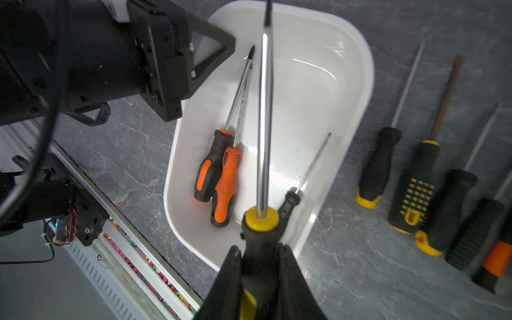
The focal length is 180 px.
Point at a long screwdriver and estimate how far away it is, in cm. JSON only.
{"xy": [372, 183], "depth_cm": 19.4}
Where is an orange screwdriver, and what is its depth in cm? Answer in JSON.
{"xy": [224, 194], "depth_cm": 22.7}
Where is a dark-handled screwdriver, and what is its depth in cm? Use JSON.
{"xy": [415, 188], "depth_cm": 18.4}
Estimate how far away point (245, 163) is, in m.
0.249
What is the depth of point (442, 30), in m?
0.202
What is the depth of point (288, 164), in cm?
23.7
